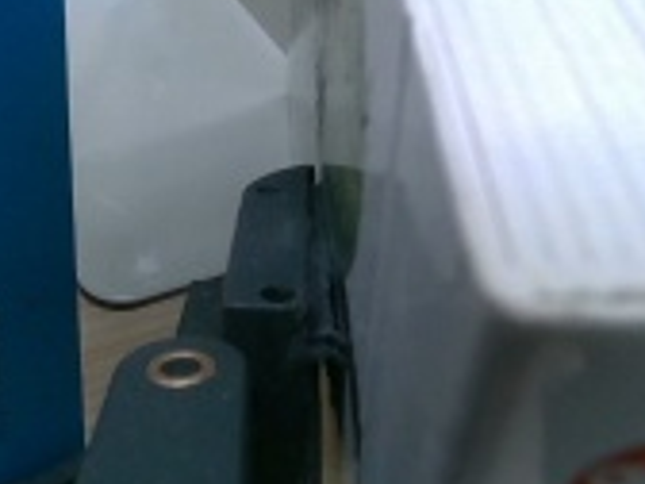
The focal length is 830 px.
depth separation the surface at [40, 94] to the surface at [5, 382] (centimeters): 3.2
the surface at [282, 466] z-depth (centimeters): 8.5
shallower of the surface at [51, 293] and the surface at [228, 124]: surface at [51, 293]
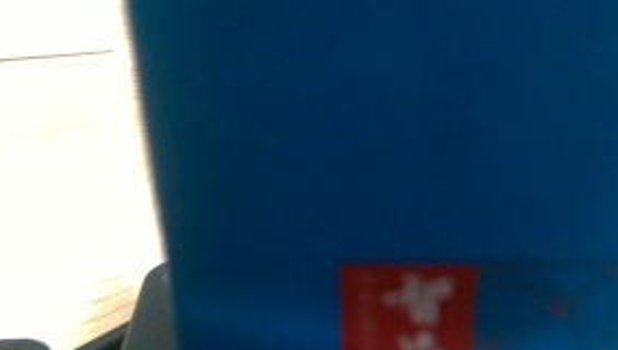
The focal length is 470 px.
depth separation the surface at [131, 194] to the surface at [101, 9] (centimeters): 5.7
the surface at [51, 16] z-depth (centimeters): 25.4
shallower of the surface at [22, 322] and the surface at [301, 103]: surface at [301, 103]
